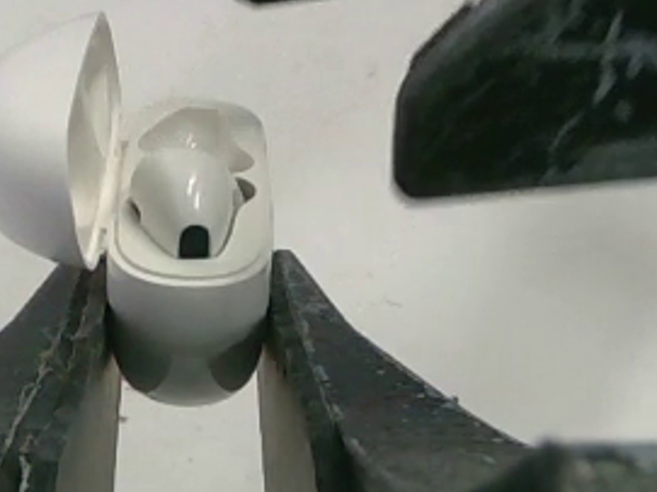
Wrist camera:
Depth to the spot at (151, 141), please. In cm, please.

12.8

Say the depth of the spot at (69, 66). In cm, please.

11.6

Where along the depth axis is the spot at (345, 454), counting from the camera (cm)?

7.4

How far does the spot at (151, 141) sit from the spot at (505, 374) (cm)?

32.6

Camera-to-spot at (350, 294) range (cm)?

45.2

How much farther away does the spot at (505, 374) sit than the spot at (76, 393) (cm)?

34.0

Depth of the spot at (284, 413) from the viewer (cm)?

10.3

